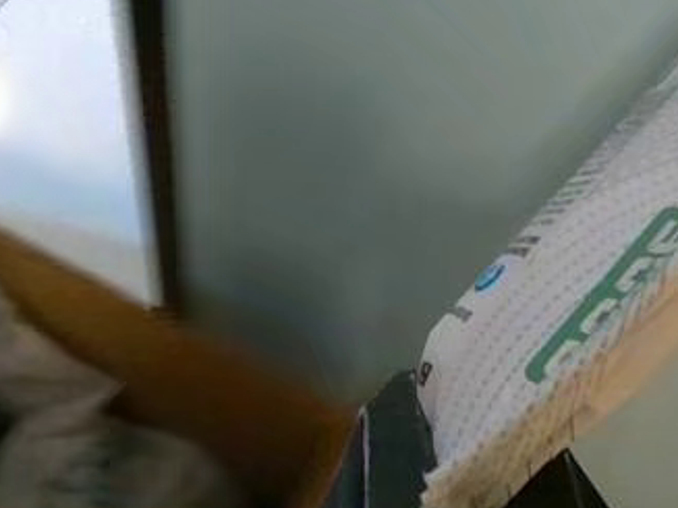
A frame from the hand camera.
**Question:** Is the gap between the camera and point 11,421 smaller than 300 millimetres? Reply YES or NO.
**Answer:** NO.

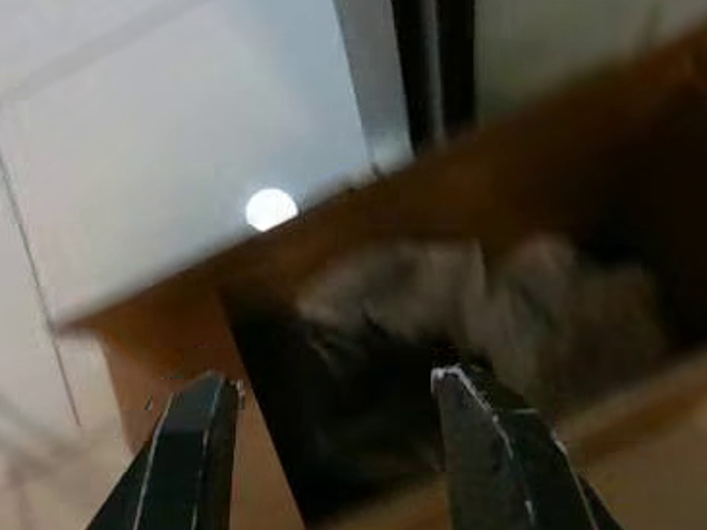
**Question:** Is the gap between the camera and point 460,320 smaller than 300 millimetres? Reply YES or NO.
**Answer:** NO.

